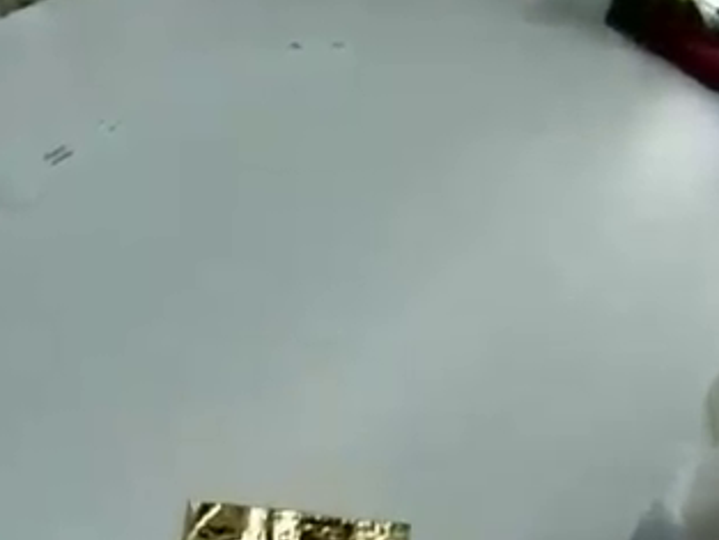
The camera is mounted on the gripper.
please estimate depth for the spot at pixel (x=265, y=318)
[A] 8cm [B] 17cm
[B] 17cm

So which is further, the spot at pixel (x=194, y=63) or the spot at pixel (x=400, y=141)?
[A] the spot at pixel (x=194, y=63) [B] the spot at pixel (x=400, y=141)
[A] the spot at pixel (x=194, y=63)

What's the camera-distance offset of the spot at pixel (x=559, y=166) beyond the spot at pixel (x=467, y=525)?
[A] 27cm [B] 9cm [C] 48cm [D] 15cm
[D] 15cm

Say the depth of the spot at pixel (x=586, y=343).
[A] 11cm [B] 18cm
[B] 18cm

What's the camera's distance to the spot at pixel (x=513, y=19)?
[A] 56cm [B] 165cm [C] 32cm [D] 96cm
[A] 56cm

